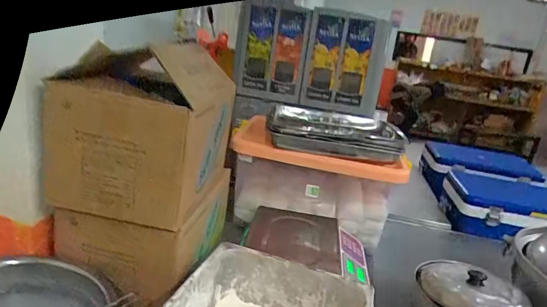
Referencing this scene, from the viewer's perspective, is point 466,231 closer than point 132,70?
No

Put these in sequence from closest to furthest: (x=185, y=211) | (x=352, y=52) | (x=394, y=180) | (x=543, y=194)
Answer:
1. (x=185, y=211)
2. (x=394, y=180)
3. (x=352, y=52)
4. (x=543, y=194)

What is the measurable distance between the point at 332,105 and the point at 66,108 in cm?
89.6

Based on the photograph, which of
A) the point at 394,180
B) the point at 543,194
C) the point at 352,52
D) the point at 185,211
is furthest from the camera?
the point at 543,194

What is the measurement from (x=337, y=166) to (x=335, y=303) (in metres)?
0.376

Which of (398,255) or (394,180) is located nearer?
(394,180)

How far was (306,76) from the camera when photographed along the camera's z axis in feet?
4.168

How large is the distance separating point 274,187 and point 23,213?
0.723 m

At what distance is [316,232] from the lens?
1065 millimetres

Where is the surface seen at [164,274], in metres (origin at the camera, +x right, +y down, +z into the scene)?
(-0.215, 0.238, 0.782)

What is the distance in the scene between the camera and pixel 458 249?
1337 millimetres

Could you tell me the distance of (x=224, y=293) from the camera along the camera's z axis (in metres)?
0.870

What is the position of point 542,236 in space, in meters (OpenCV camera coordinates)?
(0.681, 0.211, 1.008)

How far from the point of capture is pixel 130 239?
2.424ft

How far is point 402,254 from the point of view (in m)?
1.319

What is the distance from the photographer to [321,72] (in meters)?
1.321

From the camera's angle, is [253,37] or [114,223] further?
[253,37]

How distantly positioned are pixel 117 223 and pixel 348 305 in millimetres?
470

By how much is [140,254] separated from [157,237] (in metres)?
0.058

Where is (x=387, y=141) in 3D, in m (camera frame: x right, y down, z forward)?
(0.304, -0.033, 1.062)

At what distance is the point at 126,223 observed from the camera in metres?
0.719

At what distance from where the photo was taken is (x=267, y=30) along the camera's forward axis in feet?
4.313

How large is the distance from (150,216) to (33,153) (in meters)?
0.230
